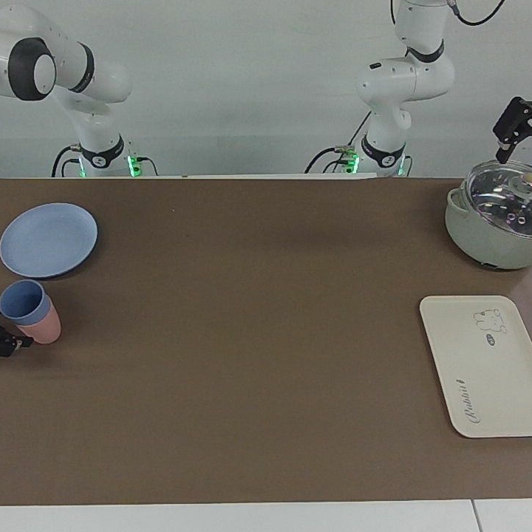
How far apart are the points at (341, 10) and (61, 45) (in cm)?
97.8
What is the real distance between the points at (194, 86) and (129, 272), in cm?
94.0
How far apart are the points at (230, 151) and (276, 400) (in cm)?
131.2
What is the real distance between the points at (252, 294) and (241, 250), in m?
0.129
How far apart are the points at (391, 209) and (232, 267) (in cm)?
45.4
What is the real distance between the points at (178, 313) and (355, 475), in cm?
47.6
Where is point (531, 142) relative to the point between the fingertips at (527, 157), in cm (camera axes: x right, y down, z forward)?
-2.4, -1.0, -4.8
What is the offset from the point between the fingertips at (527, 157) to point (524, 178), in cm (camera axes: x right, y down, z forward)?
17.5, -2.4, 29.2
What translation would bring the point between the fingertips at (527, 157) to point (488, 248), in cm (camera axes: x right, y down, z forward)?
11.2, 12.9, 32.1
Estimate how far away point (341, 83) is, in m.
1.721
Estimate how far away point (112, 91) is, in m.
1.090
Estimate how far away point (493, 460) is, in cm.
83.1
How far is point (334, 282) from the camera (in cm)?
105.6
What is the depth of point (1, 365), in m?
0.921
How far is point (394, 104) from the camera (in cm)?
114.9
